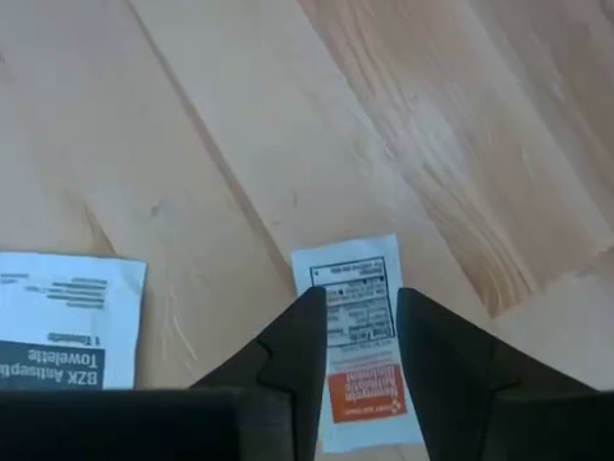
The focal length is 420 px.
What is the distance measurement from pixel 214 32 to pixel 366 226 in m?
0.07

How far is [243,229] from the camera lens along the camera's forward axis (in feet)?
0.40

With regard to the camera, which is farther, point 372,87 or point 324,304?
point 372,87

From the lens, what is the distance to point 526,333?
115 mm

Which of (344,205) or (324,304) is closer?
(324,304)

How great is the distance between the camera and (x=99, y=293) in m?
0.12

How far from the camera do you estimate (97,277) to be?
0.12 m

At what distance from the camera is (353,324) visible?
0.12 meters

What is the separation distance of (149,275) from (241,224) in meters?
0.03

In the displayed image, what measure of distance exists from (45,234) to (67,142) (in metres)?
0.03

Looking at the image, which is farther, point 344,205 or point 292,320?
point 344,205

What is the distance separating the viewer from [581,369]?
0.372 ft

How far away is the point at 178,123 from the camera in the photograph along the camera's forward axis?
124 millimetres

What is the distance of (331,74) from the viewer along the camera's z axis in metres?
0.12

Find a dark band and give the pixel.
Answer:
[45,365]

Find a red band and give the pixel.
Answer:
(367,395)

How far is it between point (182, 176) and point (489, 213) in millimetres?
90

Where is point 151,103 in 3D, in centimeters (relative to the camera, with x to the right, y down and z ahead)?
(-4.6, -3.8, 12.5)

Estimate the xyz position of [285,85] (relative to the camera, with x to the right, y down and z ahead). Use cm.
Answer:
(-0.6, -4.3, 12.2)
